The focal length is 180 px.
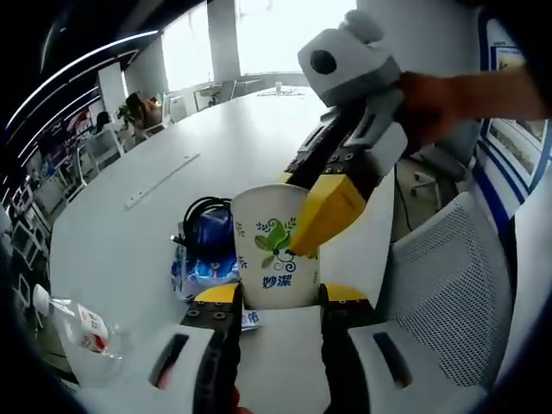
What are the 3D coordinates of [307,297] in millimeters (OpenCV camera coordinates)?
(15, 54, 96)

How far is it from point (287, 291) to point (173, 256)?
0.831 ft

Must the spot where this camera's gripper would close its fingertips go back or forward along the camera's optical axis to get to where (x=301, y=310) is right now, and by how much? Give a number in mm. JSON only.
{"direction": "forward", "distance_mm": 76}

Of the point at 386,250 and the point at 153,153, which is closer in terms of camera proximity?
the point at 386,250

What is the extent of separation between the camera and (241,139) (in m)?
0.582

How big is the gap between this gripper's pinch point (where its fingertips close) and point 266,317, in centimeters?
11.4

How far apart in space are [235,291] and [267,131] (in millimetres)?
611

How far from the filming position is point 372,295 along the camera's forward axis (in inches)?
8.01

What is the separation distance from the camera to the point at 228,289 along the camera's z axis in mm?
99

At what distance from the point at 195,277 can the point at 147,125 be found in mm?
2502

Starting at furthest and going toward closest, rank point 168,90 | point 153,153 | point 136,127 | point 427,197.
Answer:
point 168,90 → point 136,127 → point 427,197 → point 153,153

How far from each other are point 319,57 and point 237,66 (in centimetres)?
300.9

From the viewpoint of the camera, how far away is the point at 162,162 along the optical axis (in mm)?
520

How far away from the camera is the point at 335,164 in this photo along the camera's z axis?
9.5cm

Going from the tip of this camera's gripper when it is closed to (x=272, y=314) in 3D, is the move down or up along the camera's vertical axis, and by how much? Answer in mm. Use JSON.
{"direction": "down", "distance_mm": 85}

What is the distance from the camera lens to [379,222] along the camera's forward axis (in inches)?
11.57

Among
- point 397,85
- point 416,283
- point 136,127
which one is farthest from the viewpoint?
point 136,127

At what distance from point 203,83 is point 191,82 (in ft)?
1.536

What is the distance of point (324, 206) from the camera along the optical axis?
86 millimetres

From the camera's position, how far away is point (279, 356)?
157 mm

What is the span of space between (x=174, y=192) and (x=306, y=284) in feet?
1.343

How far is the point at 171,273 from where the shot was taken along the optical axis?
23.1cm

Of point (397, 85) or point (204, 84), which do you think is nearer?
point (397, 85)

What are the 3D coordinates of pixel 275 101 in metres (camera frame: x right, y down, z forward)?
(-0.038, -0.674, 1.038)

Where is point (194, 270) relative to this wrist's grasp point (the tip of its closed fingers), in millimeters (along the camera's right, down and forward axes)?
(-101, 27, 65)

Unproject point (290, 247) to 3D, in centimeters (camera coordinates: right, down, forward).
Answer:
(0.5, 2.3, 9.9)

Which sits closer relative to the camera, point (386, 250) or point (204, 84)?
point (386, 250)
